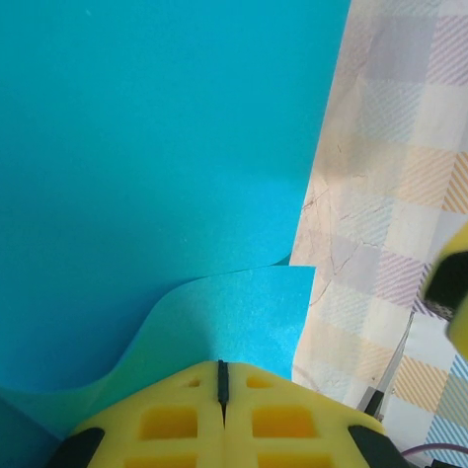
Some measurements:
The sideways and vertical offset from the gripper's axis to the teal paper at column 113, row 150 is 0.6 in to the left and 2.3 in up.
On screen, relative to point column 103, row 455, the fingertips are higher.
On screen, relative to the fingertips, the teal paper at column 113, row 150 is higher.
